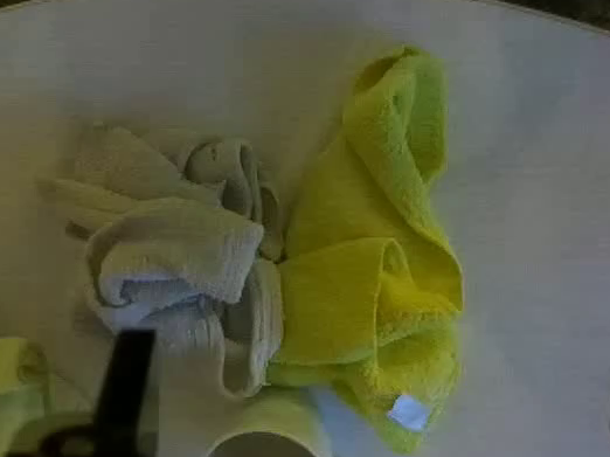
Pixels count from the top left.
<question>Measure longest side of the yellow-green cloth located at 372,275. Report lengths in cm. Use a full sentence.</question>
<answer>In real life, the yellow-green cloth located at 372,275 is about 22.0 centimeters long.</answer>
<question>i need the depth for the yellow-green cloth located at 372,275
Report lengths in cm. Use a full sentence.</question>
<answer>In this image, the depth of the yellow-green cloth located at 372,275 is roughly 49.2 centimeters.</answer>
